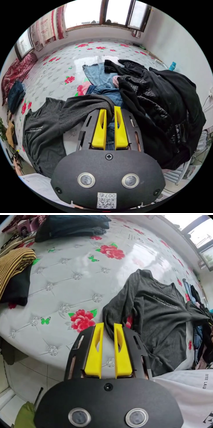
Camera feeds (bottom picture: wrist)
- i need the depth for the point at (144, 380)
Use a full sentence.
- From the lens, the point at (144, 380) is about 4.7 cm away.
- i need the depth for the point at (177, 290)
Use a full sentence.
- From the lens, the point at (177, 290) is about 43.2 cm away.
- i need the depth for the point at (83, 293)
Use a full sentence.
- From the lens, the point at (83, 293) is about 27.1 cm away.
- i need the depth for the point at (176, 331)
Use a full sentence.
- From the lens, the point at (176, 331) is about 34.5 cm away.
